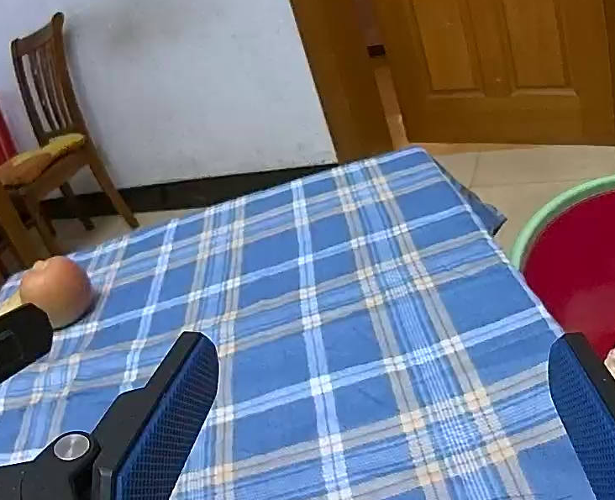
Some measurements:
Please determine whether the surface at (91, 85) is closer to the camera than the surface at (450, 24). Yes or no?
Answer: no
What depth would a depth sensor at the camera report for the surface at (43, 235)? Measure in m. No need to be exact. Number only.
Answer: 1.7
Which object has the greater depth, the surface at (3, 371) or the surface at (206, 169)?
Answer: surface at (206, 169)
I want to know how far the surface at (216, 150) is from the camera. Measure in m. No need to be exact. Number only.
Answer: 1.8
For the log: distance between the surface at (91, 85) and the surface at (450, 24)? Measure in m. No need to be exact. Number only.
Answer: 1.4
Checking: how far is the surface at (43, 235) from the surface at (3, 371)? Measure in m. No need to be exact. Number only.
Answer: 1.8
